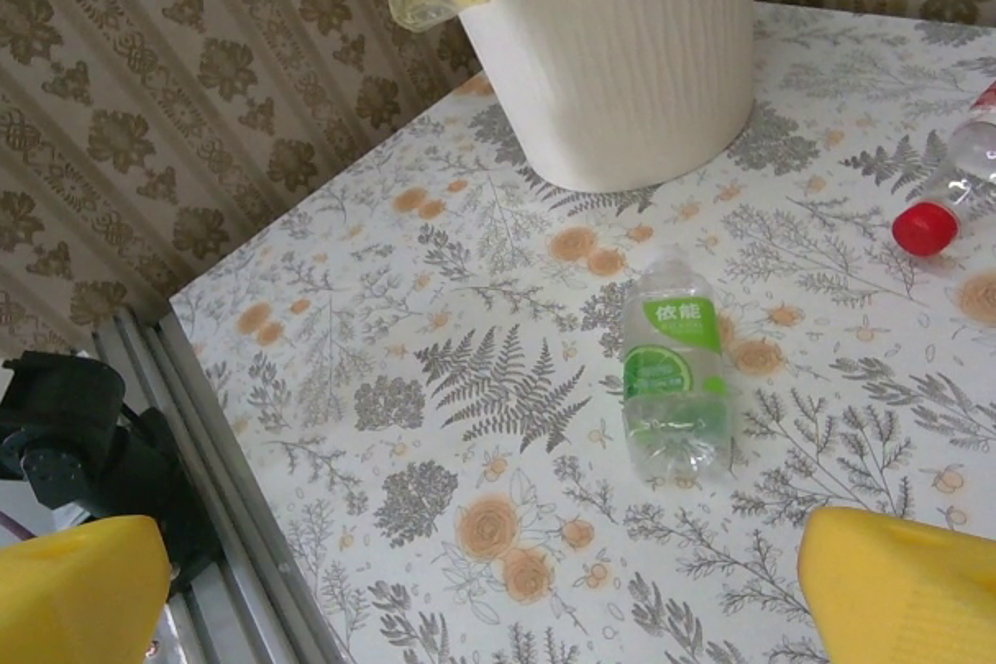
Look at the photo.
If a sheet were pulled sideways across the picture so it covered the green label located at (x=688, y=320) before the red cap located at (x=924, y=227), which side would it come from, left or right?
Left
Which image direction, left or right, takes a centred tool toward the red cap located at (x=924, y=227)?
Right
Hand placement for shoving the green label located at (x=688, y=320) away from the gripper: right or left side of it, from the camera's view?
Left
